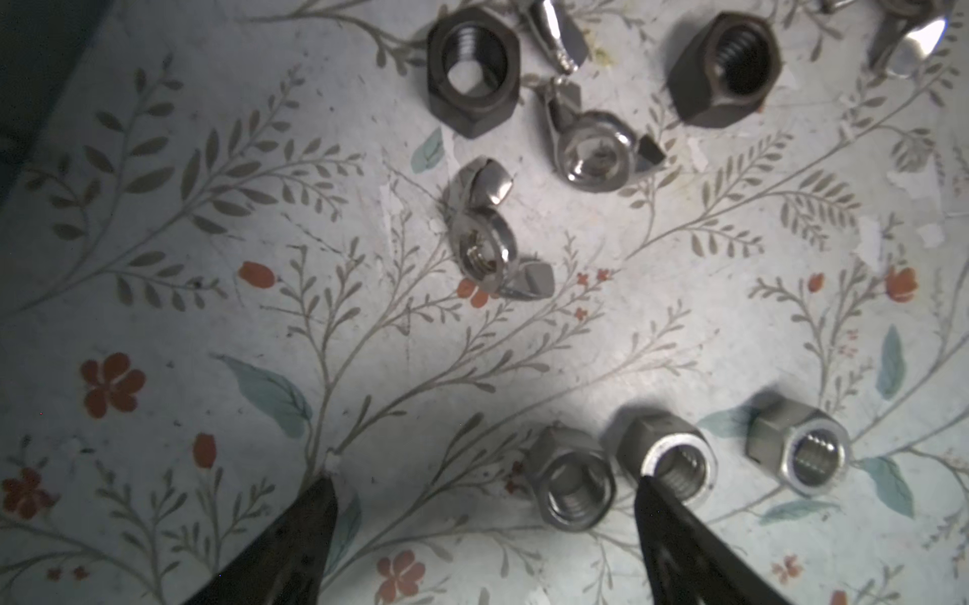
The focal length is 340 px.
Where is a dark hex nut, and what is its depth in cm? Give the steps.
Location: (469, 36)
Edges: (427, 72), (520, 72)
Size in the image = 520 − 427 = 93 px
Real size ≈ 2.2 cm
Distance = focal length × real size ÷ size in the image = 340 × 2.2 ÷ 93 = 8.0 cm
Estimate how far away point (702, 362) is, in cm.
10.9
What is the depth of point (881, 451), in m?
0.118
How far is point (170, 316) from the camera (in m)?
0.091
